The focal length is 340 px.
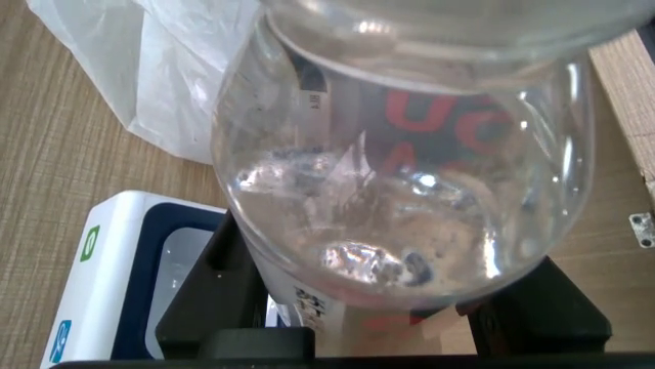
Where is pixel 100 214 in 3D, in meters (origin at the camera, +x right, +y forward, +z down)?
(-0.133, 0.195, 0.018)

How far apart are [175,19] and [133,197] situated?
105 millimetres

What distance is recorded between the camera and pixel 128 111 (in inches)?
8.71

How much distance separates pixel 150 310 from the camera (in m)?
0.195

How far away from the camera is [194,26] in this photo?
0.173 meters

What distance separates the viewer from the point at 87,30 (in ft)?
0.608

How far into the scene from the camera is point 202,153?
9.33 inches

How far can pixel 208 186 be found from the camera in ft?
0.846

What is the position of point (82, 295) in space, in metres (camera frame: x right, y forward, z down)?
(-0.133, 0.180, 0.061)

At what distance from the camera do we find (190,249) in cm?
21.7

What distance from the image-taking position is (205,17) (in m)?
0.171

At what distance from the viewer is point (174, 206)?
8.32 inches

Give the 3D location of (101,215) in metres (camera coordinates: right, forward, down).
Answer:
(-0.132, 0.195, 0.019)
